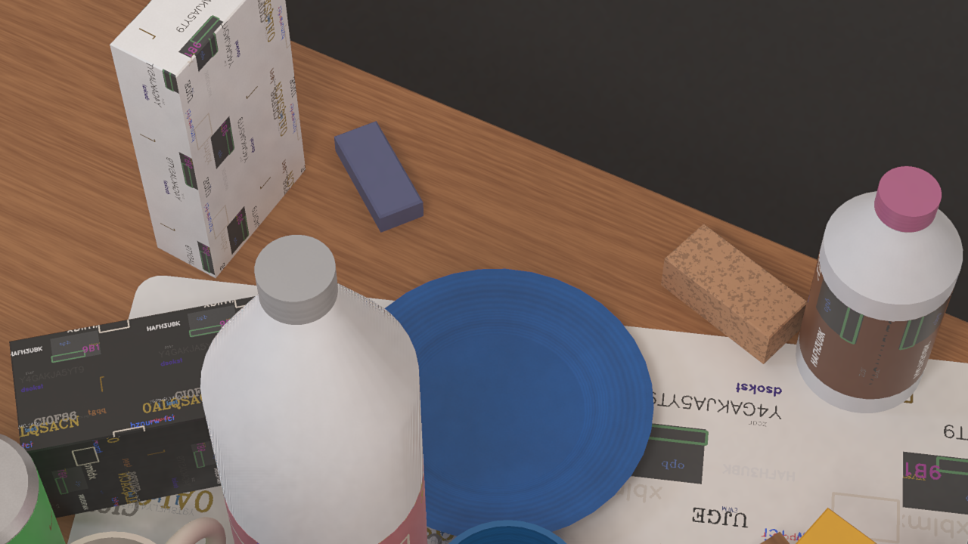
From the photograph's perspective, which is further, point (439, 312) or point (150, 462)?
point (439, 312)

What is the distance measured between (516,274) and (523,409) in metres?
0.080

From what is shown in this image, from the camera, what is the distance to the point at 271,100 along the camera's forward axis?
1.070 meters

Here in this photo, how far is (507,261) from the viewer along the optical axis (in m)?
1.117

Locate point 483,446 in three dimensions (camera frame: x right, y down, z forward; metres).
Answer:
(0.000, 0.091, 1.045)

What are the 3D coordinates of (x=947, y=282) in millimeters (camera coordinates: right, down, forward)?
(227, 5, 978)

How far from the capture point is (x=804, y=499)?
103.2cm

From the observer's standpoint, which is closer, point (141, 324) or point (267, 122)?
point (141, 324)

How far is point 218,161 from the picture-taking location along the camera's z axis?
3.431ft

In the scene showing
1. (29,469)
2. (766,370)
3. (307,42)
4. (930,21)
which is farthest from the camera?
(307,42)

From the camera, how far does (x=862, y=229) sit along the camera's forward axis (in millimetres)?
972

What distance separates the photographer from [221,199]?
3.512ft

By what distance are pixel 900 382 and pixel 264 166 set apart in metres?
0.363

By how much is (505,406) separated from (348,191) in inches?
6.71

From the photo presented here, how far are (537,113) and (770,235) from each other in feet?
0.718

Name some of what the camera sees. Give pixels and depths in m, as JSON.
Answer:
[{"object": "box", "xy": [210, 120], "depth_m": 1.017}]

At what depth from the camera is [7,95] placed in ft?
3.880

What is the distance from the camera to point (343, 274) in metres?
1.111
